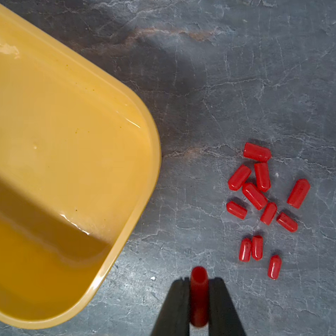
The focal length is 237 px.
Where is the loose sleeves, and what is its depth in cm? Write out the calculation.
Position in the image: (254, 196)
Edge pixels: (245, 184), (264, 207)
Span in the image = sqrt((264 - 245)**2 + (207 - 184)**2) = 30 px
Actual span ~ 2.5 cm
Distance = focal length * actual span / span in the image = 237 * 2.5 / 30 = 19.8 cm
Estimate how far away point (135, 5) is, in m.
0.22
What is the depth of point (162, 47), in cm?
21.7
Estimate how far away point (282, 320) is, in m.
0.21
